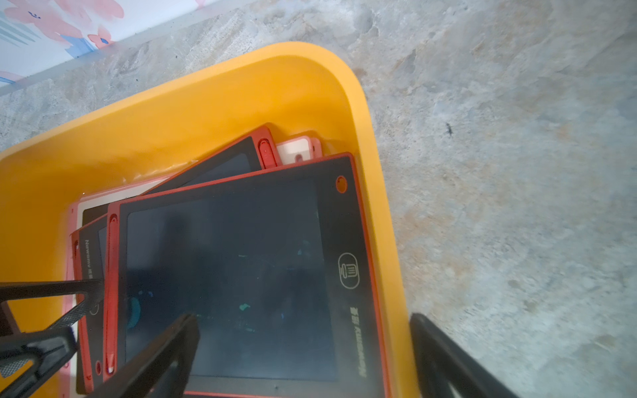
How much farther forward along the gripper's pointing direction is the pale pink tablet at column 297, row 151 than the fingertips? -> 11 centimeters.
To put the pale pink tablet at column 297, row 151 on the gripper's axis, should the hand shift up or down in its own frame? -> Up.
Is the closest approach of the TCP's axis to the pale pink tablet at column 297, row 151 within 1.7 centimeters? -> nope
